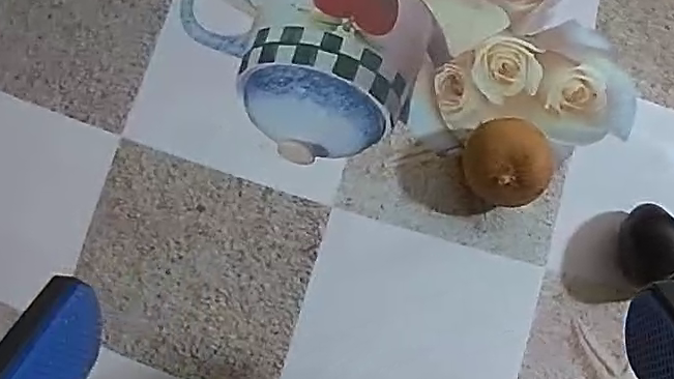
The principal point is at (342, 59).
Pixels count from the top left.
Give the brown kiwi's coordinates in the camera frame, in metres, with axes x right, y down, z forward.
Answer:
(0.040, 0.018, 0.167)
